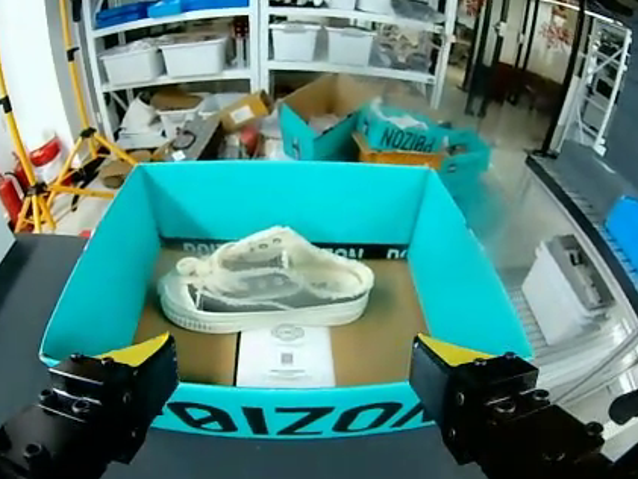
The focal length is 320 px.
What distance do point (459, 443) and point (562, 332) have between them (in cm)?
139.1

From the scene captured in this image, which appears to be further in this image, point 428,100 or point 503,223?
point 428,100

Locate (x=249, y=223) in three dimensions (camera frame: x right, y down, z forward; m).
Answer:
(-0.096, -0.022, 0.435)

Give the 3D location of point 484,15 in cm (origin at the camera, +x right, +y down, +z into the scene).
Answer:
(116.0, -149.9, 157.1)

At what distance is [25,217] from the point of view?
131.4 cm

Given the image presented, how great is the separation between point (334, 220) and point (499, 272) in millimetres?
1331

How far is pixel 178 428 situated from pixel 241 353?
0.12 meters

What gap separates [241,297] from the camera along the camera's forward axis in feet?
1.11

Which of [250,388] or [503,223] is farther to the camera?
[503,223]

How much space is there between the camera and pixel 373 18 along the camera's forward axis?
1547 mm

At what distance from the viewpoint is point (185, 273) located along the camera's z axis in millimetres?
351

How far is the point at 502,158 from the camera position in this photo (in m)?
2.39

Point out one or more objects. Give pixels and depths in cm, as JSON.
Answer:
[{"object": "white card", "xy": [284, 358], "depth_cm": 36.0}, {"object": "pale laced sneaker", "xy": [264, 281], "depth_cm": 32.5}]

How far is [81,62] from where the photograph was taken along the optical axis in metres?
1.44

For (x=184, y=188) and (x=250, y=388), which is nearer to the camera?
(x=250, y=388)

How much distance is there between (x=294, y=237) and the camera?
1.210 ft

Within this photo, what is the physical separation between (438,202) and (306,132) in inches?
43.55

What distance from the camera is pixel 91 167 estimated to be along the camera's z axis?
180.8 centimetres
